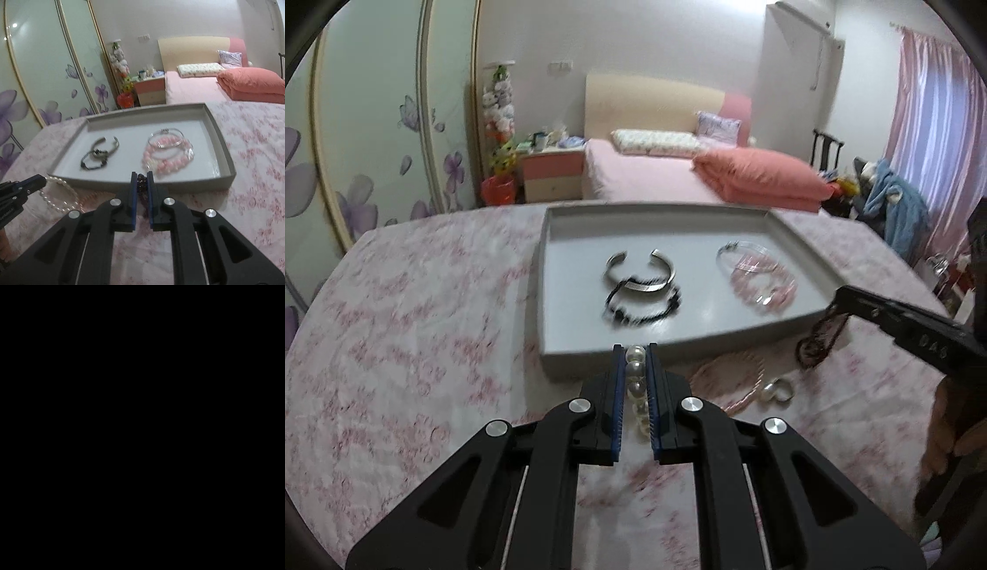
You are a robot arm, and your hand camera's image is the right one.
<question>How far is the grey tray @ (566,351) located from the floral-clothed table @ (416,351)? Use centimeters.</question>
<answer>Around 14.6 cm.</answer>
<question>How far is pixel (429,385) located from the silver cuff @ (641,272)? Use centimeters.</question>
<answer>Around 22.2 cm.</answer>
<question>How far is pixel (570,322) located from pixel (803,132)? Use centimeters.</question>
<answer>Around 322.8 cm.</answer>
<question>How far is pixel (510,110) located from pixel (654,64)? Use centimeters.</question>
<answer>Around 116.1 cm.</answer>
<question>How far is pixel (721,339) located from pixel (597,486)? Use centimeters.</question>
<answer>Around 13.0 cm.</answer>
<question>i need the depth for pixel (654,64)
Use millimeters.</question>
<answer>Around 1612 mm.</answer>
